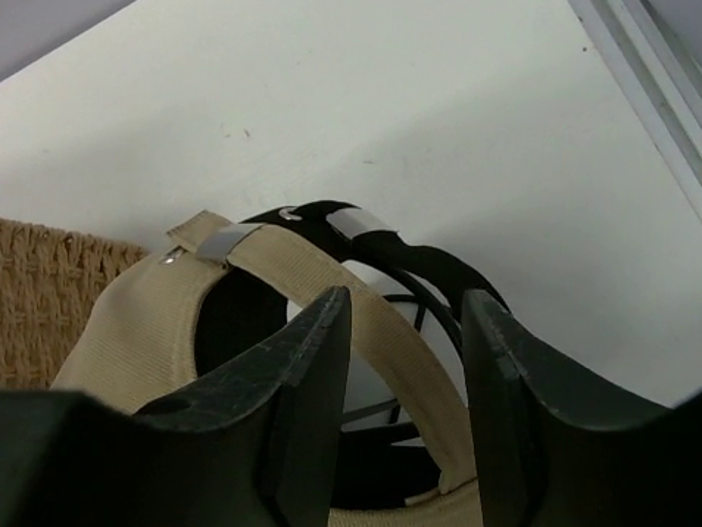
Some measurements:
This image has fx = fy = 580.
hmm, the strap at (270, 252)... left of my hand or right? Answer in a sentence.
With the gripper as reference, the strap at (270, 252) sits to the left.
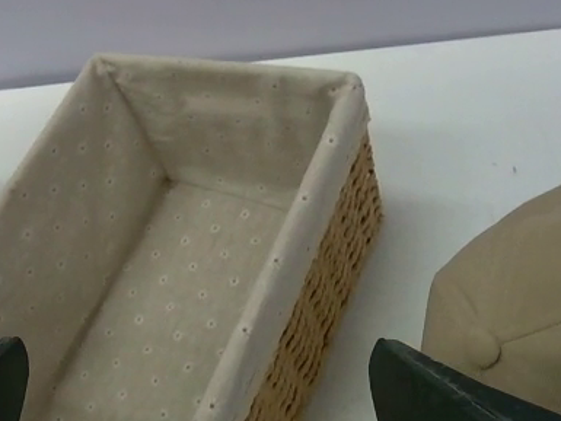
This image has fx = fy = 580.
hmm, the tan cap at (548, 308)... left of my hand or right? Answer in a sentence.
With the gripper as reference, the tan cap at (548, 308) sits to the right.
